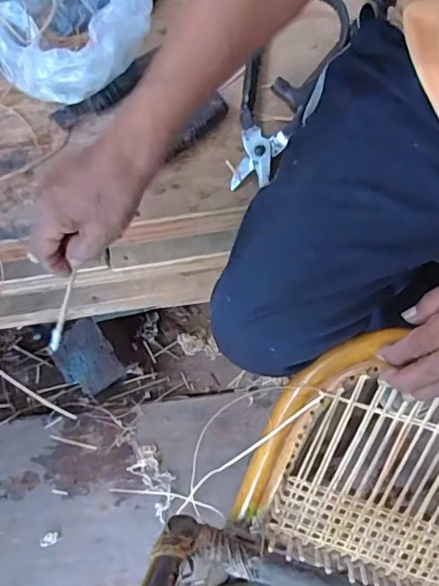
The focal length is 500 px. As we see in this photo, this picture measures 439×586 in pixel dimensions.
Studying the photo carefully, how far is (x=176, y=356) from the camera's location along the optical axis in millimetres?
782

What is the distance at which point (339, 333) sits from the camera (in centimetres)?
43.8

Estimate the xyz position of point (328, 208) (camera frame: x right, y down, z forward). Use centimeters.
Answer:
(9.0, -6.8, 40.4)

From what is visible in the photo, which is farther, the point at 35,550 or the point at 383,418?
the point at 35,550

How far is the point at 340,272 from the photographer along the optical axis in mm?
407

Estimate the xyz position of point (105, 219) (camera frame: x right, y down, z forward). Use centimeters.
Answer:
(-8.1, -5.2, 37.2)

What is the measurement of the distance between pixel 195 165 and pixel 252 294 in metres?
0.162

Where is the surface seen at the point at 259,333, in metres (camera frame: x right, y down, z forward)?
(0.036, 0.035, 0.424)

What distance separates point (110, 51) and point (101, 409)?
490 mm

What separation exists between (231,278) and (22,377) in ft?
1.589

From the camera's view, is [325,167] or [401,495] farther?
[401,495]

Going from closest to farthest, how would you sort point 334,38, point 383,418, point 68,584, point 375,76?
point 375,76
point 383,418
point 334,38
point 68,584

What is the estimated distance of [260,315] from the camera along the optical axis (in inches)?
16.40

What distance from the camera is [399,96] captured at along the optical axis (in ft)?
1.291

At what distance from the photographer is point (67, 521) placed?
716 millimetres

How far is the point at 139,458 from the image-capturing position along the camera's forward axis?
726mm

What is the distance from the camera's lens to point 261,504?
0.514 metres

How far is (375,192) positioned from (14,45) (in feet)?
1.235

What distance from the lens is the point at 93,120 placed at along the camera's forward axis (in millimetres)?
517

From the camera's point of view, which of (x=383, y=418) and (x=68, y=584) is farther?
(x=68, y=584)

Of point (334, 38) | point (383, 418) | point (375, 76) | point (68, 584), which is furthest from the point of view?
point (68, 584)

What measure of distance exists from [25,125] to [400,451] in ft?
1.604

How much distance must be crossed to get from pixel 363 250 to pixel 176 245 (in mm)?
223
